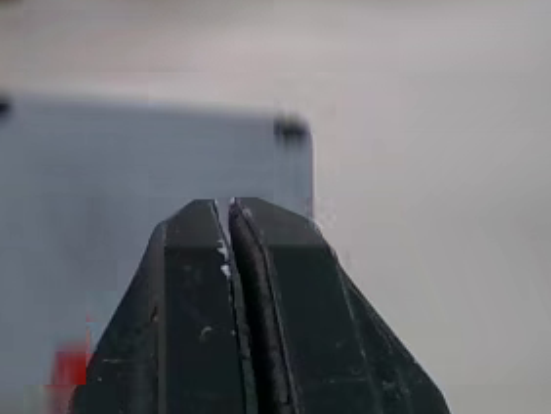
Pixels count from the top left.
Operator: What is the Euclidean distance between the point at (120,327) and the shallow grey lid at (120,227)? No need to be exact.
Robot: Close to 9 cm.
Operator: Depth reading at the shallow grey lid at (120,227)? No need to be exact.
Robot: The camera is 16 cm from the shallow grey lid at (120,227).
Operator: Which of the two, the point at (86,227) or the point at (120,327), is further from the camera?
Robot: Probably the point at (86,227).
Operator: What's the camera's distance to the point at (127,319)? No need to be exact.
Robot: I'd estimate 7 cm.
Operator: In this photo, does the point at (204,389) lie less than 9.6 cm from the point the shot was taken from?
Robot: Yes
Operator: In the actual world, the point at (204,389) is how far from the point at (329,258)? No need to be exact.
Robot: Somewhere around 2 cm.
